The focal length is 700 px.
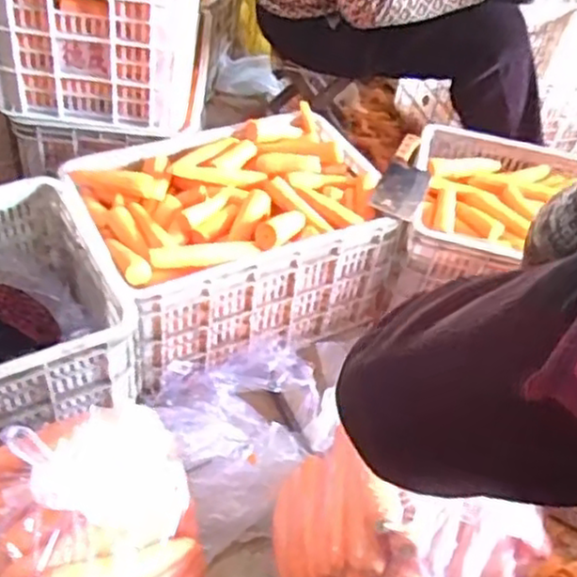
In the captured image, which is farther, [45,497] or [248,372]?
[248,372]

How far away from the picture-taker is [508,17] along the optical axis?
1.428 m

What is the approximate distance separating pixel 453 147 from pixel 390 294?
0.323 m

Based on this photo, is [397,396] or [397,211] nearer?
[397,396]

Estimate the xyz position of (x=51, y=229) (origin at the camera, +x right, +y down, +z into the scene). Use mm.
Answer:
(-397, -98, 1152)

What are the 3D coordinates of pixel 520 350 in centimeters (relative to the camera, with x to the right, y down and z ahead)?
(14.0, 3.7, 43.0)

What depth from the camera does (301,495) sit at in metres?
1.013

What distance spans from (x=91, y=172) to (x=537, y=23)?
133.0 centimetres

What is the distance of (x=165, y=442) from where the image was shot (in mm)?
867

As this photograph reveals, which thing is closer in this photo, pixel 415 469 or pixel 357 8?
pixel 415 469

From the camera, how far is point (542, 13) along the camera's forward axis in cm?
188.6

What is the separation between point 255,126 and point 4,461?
770 millimetres

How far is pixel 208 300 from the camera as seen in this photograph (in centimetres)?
109.4

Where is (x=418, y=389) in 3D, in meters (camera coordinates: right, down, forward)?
(0.082, 0.064, 0.445)

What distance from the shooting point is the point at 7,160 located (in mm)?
1457

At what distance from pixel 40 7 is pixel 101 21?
0.311 ft

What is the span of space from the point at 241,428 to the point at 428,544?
0.438 metres

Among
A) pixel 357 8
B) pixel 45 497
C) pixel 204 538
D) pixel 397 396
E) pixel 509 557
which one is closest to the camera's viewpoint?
pixel 397 396

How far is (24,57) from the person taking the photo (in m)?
1.172

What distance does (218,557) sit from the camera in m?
1.029

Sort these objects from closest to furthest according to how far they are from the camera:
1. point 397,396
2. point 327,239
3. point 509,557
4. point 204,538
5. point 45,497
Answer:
1. point 397,396
2. point 45,497
3. point 509,557
4. point 204,538
5. point 327,239

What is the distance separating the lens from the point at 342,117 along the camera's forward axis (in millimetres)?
1811

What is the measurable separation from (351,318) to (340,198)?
0.819 feet
